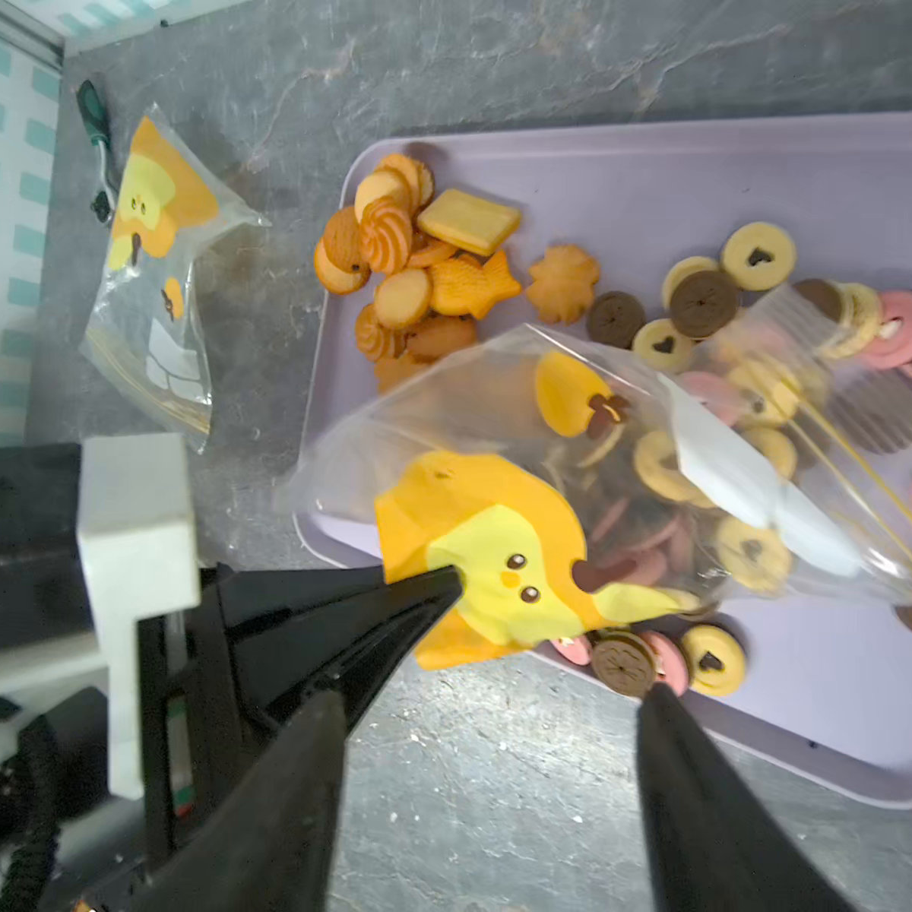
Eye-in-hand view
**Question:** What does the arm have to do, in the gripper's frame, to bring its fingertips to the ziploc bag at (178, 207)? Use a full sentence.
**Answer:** Measured from the fingertips in the gripper frame, the ziploc bag at (178, 207) lies 226mm left, 64mm up and 341mm forward.

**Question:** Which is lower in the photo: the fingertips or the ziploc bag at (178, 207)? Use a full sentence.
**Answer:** The fingertips are lower in the photo.

